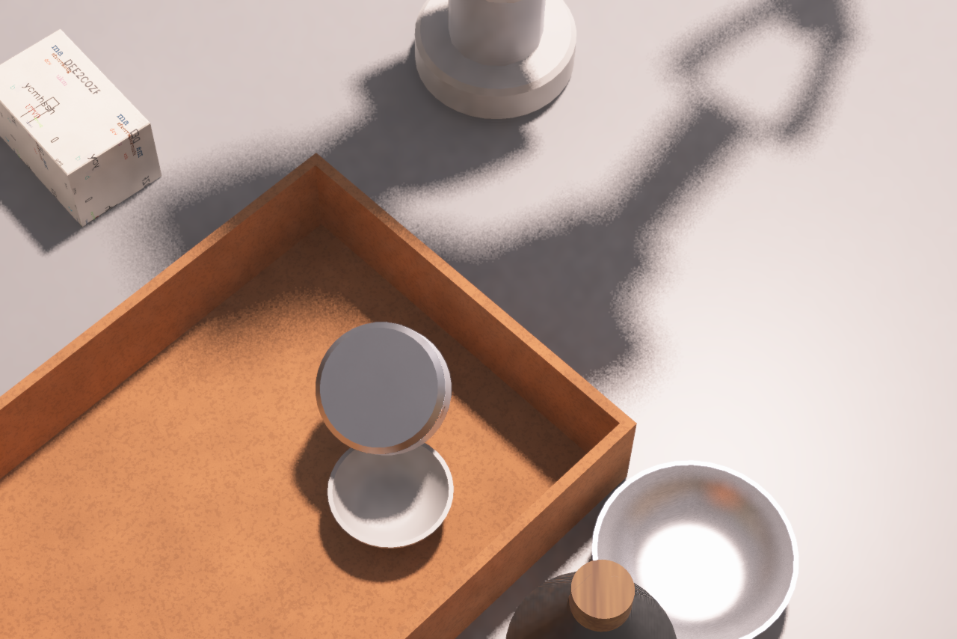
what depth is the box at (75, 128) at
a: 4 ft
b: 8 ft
a: 4 ft

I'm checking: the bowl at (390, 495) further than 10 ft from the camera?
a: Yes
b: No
b: No

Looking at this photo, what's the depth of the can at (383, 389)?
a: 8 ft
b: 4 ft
b: 4 ft

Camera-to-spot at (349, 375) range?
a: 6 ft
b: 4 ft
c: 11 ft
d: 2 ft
b: 4 ft

